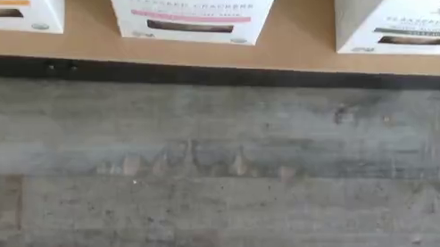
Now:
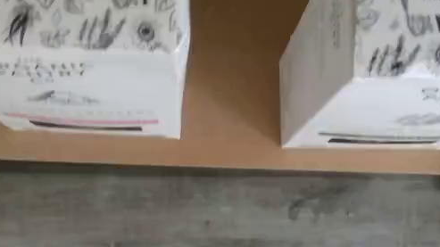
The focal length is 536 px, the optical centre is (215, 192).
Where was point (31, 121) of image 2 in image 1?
[148, 21]
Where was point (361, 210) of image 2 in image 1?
[394, 116]
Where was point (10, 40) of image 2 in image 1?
out of view
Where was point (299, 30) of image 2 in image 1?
out of view
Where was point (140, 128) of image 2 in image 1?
[231, 29]
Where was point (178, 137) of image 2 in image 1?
[253, 44]
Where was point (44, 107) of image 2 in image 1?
[173, 0]
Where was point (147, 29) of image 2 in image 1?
out of view
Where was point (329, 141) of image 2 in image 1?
[379, 41]
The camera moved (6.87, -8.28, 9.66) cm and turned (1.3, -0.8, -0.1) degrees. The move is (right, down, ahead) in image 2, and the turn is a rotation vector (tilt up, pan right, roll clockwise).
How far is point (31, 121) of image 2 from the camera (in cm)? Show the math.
In image 1: (148, 21)
Lens distortion: small
Corrected for the turn = (148, 21) rotated by (-1.3, 0.8, 0.1) degrees = (156, 34)
Parallax in x = 156 - 31 = 125 px
Pixels from centre = 156 - 215 = -59 px
Depth = (focal length * move right - pixels from centre * move ahead) / parallax = (536 * 6.87 - (-59) * 9.66) / 125 = (3682.32 - (-569.94)) / 125 = 4252.26 / 125 = 34.0 cm
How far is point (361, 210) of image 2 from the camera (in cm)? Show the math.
In image 1: (394, 116)
Lens distortion: small
Corrected for the turn = (394, 116) rotated by (-1.3, 0.8, 0.1) degrees = (402, 128)
Parallax in y = 128 - 210 = -82 px
Pixels from centre = 128 - 192 = -64 px
Depth = (focal length * move down - pixels from centre * move ahead) / parallax = (536 * (-8.28) - (-64) * 9.66) / (-82) = (-4438.08 - (-618.24)) / (-82) = -3819.84 / (-82) = 46.6 cm
